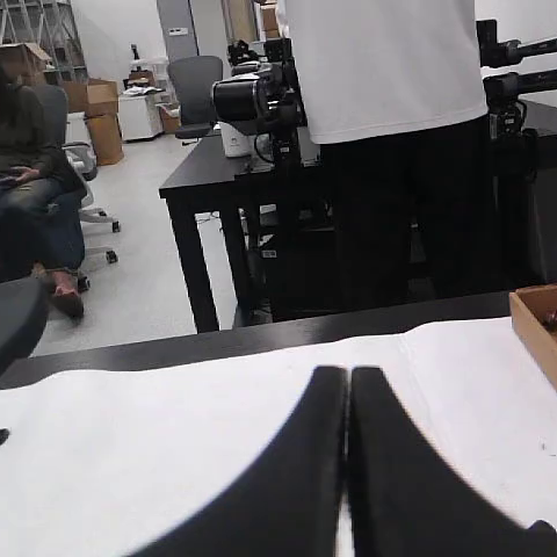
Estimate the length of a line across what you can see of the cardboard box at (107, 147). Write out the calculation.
Physical span ≈ 43.0 cm
Edge pixels: (100, 116), (112, 164)
Span in the image = √((112 - 100)² + (164 - 116)²) = 49 px
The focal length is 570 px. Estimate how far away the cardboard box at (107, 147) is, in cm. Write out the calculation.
Distance from the camera = focal length · physical span / span in the image = 570 · 43.0 / 49 = 500.2 cm
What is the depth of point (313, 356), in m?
0.538
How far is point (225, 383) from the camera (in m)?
0.514
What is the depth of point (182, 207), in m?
1.309
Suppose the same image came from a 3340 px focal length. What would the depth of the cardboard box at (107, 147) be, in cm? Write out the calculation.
Distance from the camera = focal length · physical span / span in the image = 3340 · 43.0 / 49 = 2931.0 cm
